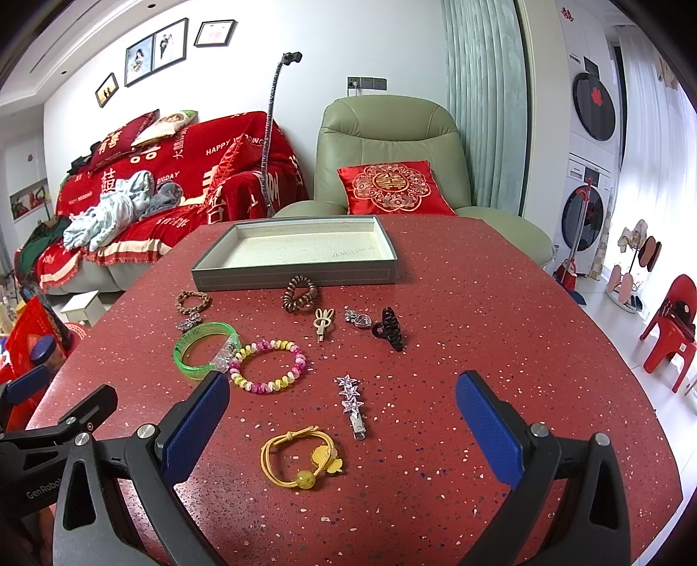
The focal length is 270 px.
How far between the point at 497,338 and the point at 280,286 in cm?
28.1

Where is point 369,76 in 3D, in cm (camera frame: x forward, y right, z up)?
(131.6, 18.4, 145.0)

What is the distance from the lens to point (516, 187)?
0.95 m

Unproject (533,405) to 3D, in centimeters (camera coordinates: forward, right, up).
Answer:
(18.2, 17.4, -9.9)

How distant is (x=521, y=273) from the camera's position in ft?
1.25

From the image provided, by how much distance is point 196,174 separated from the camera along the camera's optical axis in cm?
136.9

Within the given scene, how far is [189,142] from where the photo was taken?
4.282ft

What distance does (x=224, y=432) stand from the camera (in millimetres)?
180

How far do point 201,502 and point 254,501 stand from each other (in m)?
0.04

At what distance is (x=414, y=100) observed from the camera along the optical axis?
3.579ft

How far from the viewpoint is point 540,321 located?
0.28 metres

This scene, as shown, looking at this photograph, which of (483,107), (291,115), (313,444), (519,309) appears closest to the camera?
(313,444)

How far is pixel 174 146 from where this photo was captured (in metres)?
1.30

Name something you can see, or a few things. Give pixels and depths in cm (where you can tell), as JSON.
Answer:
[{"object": "yellow hair tie", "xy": [301, 455]}, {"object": "red-covered sofa", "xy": [174, 174], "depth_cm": 136.0}, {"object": "braided bracelet", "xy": [193, 301]}, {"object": "empty grey tray", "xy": [296, 274], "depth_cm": 34.7}, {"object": "red chair", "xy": [671, 331]}, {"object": "green armchair", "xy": [392, 153], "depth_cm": 113.6}]

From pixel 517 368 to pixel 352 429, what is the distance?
17.6 centimetres

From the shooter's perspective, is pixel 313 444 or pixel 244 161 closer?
pixel 313 444

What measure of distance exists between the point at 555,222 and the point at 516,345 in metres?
1.27

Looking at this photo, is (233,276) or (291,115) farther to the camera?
(291,115)
